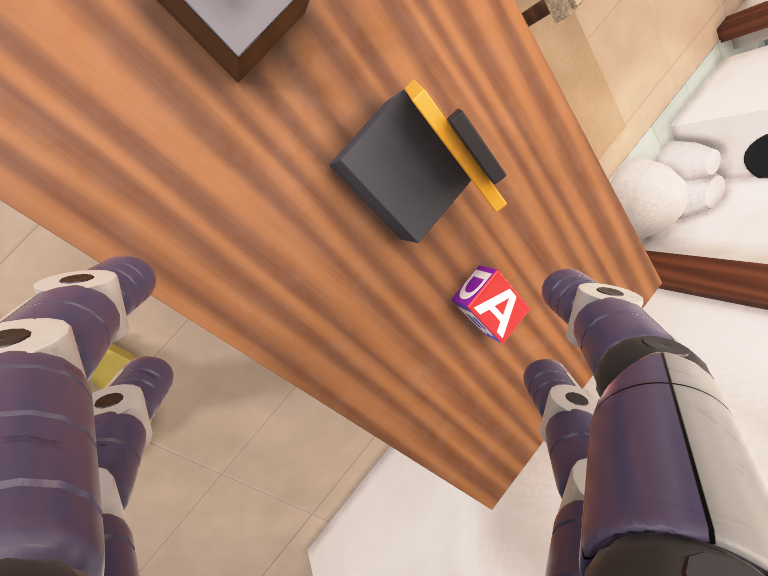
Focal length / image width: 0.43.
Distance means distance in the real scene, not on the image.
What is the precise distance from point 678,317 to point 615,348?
1276 mm

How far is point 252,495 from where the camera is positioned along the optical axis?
136.1 centimetres

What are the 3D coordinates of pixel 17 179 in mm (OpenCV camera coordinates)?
(-373, -110, 354)

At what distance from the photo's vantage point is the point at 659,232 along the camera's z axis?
6.201ft

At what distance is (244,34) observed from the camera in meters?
0.334

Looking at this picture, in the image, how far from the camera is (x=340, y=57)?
17.50 inches

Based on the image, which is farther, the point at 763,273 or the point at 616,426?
the point at 763,273

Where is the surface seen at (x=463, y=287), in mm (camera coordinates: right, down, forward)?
(134, -1, 585)

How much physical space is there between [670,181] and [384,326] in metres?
1.787

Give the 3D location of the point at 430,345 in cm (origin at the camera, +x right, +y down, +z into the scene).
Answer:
(8.0, 9.9, 59.6)

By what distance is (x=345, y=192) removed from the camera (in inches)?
19.06

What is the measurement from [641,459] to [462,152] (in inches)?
13.15

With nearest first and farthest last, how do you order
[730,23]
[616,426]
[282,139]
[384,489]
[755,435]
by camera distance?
[616,426], [282,139], [755,435], [384,489], [730,23]

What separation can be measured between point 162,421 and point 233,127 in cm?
114.6

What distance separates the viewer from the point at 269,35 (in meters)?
0.365

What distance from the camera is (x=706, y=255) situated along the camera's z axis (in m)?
1.641

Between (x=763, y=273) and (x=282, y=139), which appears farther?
(x=763, y=273)

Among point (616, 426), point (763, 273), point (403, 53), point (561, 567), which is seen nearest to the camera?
point (616, 426)

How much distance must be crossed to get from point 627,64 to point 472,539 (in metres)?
2.081

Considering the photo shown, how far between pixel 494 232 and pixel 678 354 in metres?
0.517

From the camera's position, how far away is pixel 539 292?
0.668 metres

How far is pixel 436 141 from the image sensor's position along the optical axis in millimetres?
455

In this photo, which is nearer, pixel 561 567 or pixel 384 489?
pixel 561 567
